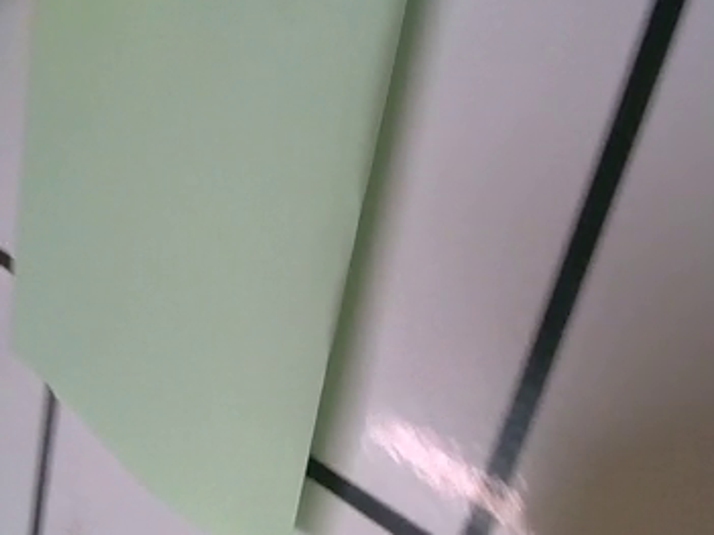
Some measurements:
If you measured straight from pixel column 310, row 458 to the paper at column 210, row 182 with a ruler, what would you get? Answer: Just about 4.9 centimeters.
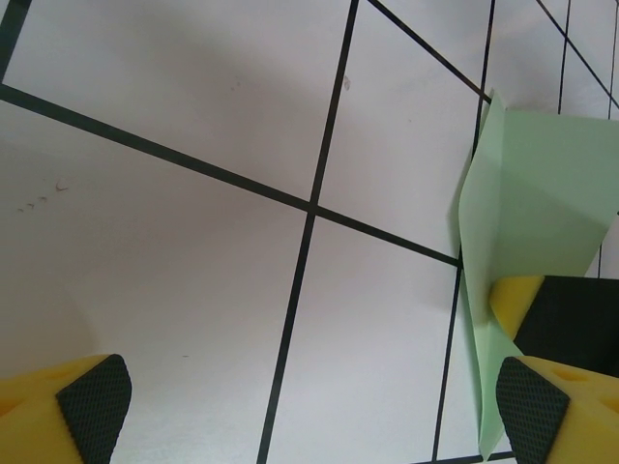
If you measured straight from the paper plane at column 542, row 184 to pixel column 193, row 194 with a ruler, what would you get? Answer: Just about 21.0 centimeters.
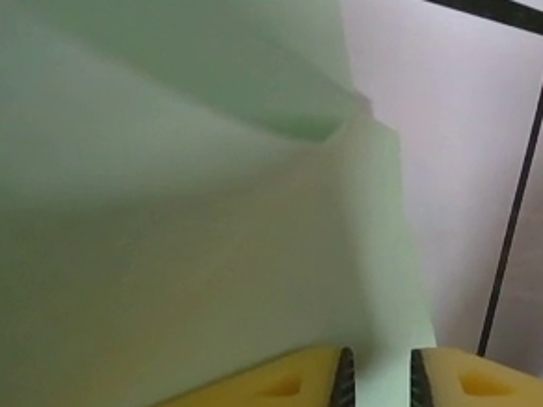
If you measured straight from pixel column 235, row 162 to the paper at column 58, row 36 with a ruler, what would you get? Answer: Just about 2.5 centimeters.
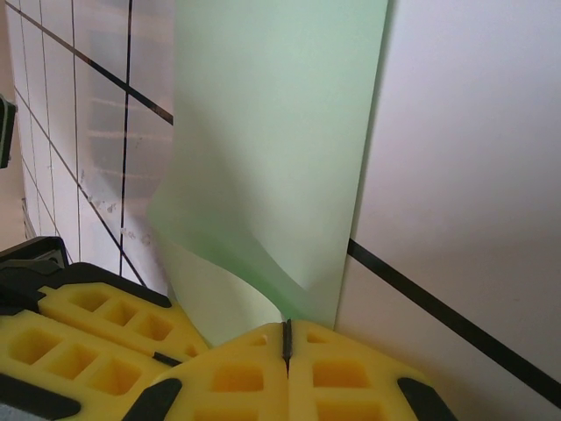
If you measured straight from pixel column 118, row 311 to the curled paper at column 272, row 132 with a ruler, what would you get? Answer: Just about 7.8 centimeters.
